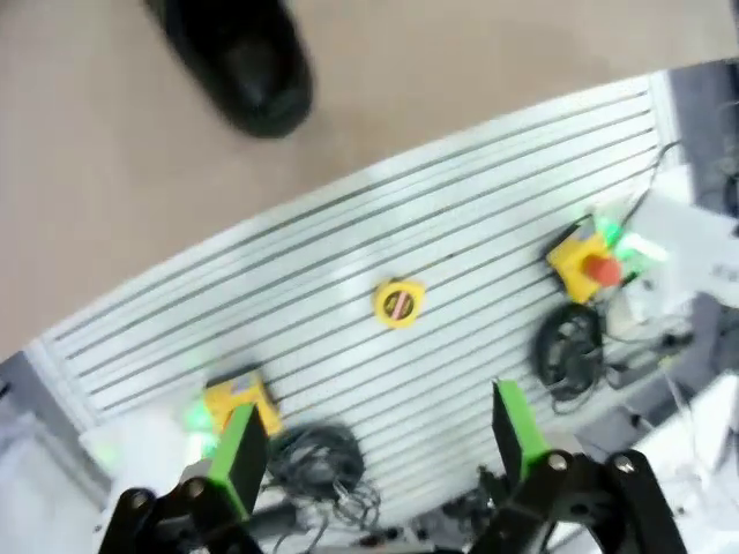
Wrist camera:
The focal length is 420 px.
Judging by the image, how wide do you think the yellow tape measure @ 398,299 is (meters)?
Something like 0.057 m.
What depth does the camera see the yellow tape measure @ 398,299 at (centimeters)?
The camera is 51.1 cm from the yellow tape measure @ 398,299.
